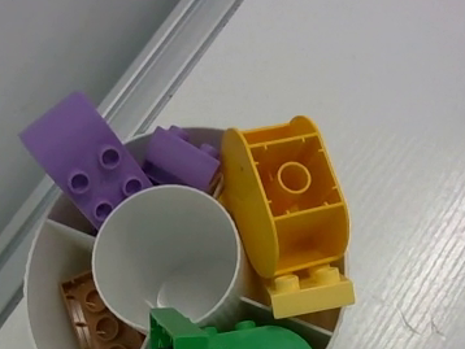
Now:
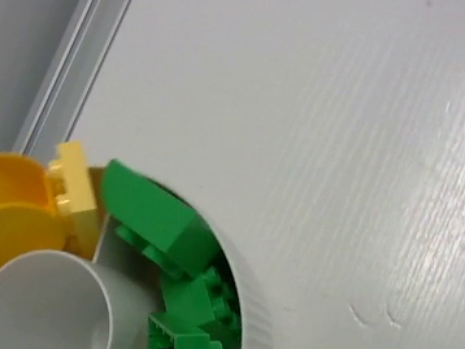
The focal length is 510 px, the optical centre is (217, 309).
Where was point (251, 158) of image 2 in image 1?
hidden
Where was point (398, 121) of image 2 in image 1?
[457, 165]
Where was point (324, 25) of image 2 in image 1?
[404, 72]
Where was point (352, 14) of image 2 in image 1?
[430, 69]
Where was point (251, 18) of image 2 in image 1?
[340, 52]
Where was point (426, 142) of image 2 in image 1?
out of view
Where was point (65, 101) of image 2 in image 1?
[150, 87]
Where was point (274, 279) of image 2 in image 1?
hidden
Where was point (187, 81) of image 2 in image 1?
[274, 92]
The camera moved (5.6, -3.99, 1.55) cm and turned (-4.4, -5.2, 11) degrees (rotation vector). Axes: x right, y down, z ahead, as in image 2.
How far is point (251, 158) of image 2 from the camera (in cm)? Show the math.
Match in image 1: hidden, so can't triangulate
Depth ≈ 29.7 cm
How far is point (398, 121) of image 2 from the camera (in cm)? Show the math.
Match in image 1: (457, 165)
Lens distortion: small
With the camera's turn undone = (457, 165) rotated by (4.4, 5.2, -11) degrees = (485, 62)
Disparity in x = 485 − 398 = 87 px
Pixels from centre = 485 − 217 = 268 px
Depth = (focal length × move right − pixels from centre × move ahead) ÷ disparity = (510 × 5.6 − 268 × 1.55) ÷ 87 = (2856 − 415.4) ÷ 87 = 2440.6 ÷ 87 = 28.1 cm
